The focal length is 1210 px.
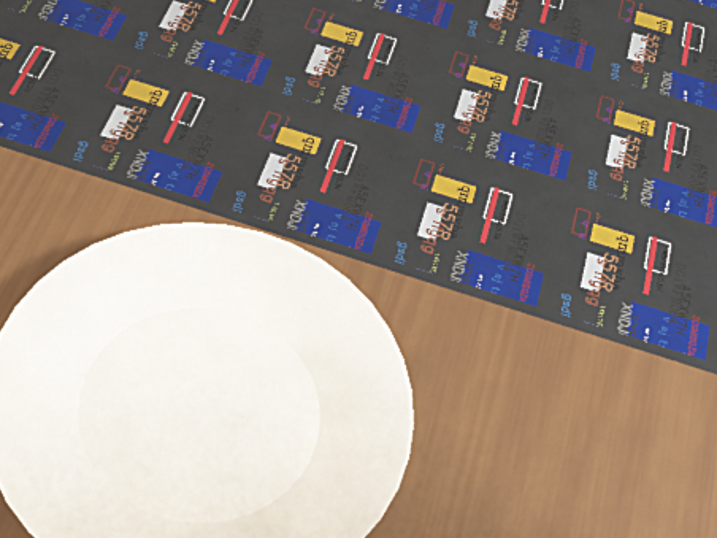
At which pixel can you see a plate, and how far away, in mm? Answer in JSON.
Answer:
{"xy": [197, 413], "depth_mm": 650}

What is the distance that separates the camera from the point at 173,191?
5.495ft

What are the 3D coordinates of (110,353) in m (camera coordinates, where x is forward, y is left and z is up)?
(0.663, 0.138, -0.047)

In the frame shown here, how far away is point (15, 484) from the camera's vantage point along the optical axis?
1.953 feet

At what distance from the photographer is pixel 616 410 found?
699 millimetres

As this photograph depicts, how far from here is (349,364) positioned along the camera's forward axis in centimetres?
67.5

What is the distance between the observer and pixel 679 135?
1.89 meters

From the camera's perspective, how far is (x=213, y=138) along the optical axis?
174.0 centimetres

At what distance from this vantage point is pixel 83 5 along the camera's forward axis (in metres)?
1.85

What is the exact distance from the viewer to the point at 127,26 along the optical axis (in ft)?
6.04

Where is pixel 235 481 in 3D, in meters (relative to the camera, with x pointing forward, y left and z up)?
(0.631, 0.065, -0.112)
